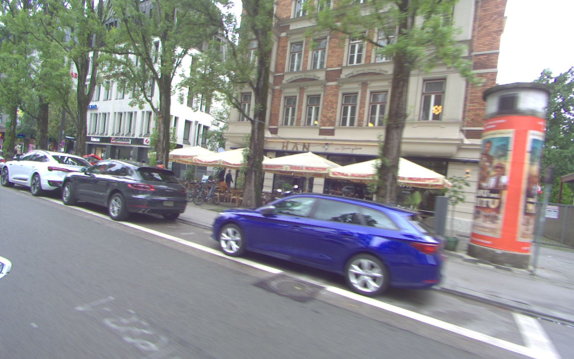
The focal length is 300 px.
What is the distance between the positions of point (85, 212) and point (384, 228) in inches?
326

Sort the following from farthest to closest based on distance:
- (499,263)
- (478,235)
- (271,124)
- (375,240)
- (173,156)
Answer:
(271,124) → (173,156) → (478,235) → (499,263) → (375,240)

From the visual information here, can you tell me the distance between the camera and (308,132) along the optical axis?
19229 millimetres

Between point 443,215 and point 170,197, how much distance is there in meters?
7.50

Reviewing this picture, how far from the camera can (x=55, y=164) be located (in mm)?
10410

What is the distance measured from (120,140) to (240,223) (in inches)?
1197

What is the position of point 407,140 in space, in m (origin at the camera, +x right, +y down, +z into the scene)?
(5.93, -2.26, 14.64)

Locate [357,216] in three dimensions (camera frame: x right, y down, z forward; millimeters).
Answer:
(1149, 462, 4882)

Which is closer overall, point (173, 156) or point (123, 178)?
point (123, 178)

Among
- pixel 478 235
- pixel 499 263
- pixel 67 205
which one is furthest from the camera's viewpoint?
pixel 67 205

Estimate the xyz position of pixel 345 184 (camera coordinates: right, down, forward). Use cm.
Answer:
(476, -27, 2450)

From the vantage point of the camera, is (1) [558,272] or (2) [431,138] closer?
(1) [558,272]

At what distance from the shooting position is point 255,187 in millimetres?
12327

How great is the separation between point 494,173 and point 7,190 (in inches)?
638

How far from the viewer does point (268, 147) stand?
20871 millimetres

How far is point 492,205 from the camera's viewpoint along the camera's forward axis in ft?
26.4

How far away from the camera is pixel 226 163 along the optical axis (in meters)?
14.4

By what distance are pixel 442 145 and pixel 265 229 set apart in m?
11.8

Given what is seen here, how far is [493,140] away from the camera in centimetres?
823

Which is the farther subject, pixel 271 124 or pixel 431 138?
pixel 271 124

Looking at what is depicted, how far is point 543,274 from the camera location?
7409 mm

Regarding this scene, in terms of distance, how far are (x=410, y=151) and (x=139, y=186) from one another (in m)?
12.4

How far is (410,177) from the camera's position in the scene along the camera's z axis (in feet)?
32.5
